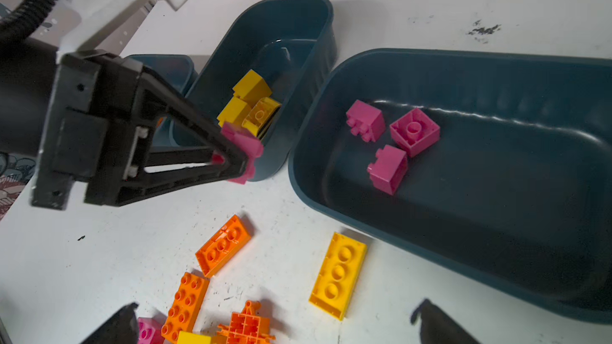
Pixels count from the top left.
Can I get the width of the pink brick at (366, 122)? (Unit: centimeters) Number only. 3
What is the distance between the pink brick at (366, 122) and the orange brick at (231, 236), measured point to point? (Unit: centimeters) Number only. 19
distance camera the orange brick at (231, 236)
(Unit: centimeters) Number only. 33
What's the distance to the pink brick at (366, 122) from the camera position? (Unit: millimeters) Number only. 288
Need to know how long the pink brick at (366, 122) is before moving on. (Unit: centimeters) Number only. 4
